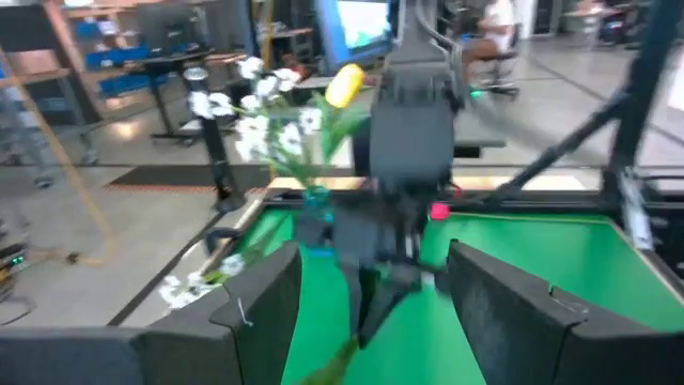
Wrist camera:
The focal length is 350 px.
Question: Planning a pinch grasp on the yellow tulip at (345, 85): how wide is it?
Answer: Roughly 1.5 in.

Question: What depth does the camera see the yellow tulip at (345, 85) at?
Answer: Roughly 18.9 in.

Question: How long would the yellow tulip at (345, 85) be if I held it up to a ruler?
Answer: Roughly 2.6 in.

